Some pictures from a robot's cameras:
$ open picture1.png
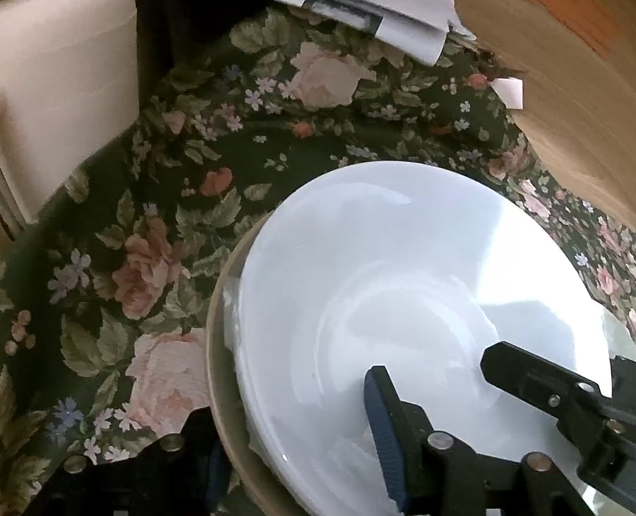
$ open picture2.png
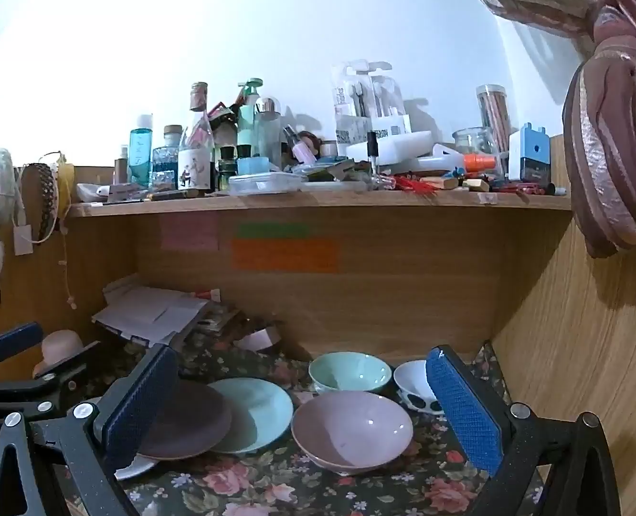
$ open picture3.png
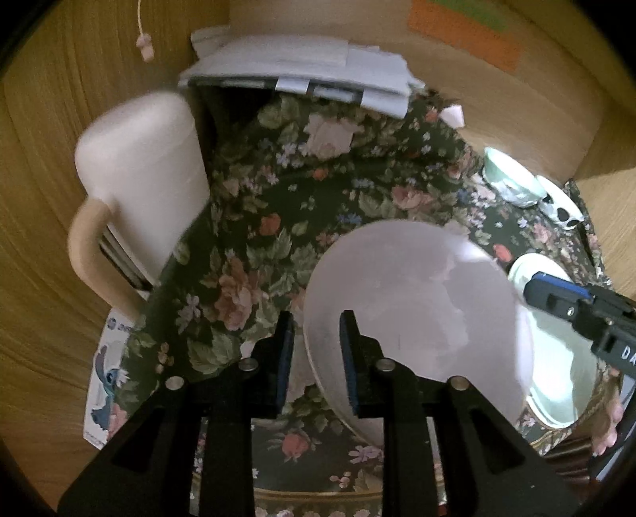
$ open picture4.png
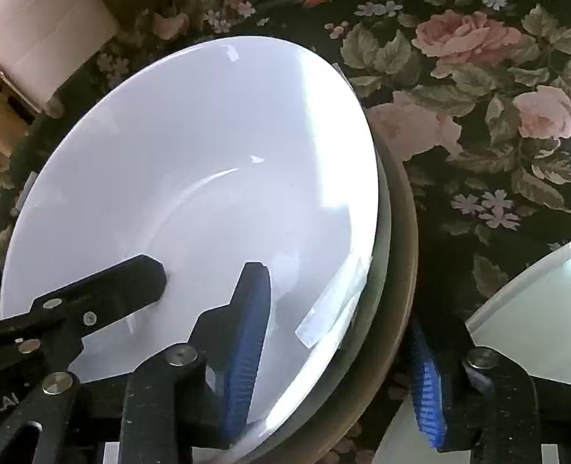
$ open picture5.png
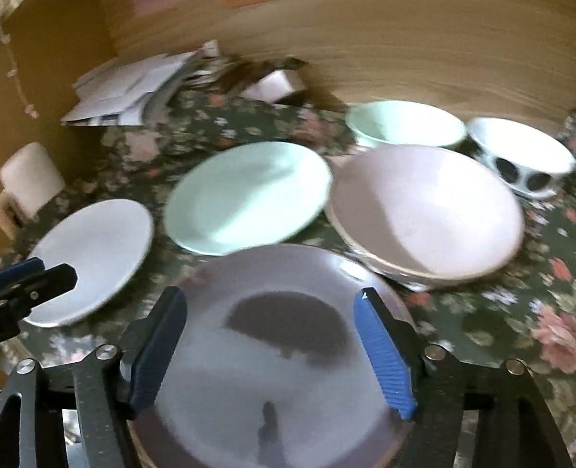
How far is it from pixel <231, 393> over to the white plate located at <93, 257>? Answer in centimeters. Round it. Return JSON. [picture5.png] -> {"estimate_cm": 24}
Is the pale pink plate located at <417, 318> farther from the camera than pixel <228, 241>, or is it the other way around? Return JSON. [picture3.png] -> {"estimate": "pixel <228, 241>"}
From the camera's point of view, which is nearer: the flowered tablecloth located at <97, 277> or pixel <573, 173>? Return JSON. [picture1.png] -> {"estimate": "flowered tablecloth located at <97, 277>"}
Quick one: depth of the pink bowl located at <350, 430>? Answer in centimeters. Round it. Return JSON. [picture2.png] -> {"estimate_cm": 38}
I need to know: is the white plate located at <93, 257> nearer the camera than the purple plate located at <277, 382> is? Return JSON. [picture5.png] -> {"estimate": false}
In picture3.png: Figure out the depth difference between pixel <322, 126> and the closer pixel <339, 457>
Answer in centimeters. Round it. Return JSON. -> {"estimate_cm": 10}
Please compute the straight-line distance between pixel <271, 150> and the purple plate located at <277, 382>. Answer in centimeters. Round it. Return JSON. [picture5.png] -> {"estimate_cm": 28}
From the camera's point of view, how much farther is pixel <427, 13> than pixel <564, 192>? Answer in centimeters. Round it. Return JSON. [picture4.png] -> {"estimate_cm": 7}
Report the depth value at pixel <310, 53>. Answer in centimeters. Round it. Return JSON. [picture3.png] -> {"estimate_cm": 18}
